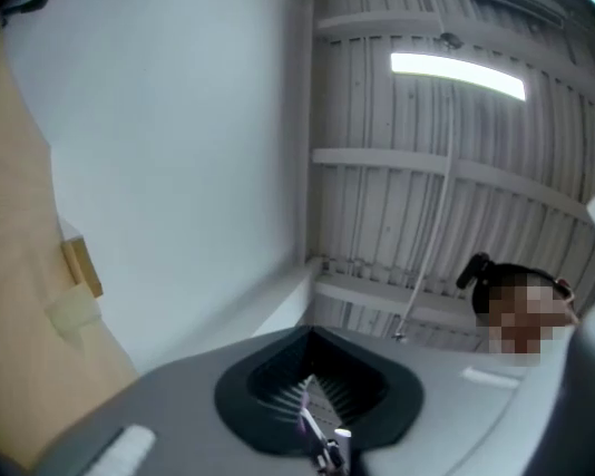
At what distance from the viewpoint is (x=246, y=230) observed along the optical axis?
120.0cm

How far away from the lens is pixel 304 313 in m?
2.35

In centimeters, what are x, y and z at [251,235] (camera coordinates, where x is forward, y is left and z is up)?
(125.0, 35.1, 1.8)

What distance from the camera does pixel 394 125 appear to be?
4.407ft

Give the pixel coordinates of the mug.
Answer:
[75,317]

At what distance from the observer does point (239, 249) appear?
116.1 cm

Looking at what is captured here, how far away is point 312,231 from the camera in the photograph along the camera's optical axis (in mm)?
1957

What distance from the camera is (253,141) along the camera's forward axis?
1084mm

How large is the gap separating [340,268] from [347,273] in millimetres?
114

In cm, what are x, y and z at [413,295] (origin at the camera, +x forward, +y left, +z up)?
(138.2, -114.2, -56.7)

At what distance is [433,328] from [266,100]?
3138 millimetres

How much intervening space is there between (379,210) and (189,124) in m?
1.76

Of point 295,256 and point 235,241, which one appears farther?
point 295,256

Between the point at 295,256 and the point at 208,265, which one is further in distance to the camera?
the point at 295,256

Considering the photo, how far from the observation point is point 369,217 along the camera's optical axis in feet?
5.77

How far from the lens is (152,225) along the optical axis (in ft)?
2.12

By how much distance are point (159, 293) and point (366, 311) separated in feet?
7.61

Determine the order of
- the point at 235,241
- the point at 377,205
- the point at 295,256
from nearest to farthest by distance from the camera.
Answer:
the point at 235,241 < the point at 377,205 < the point at 295,256
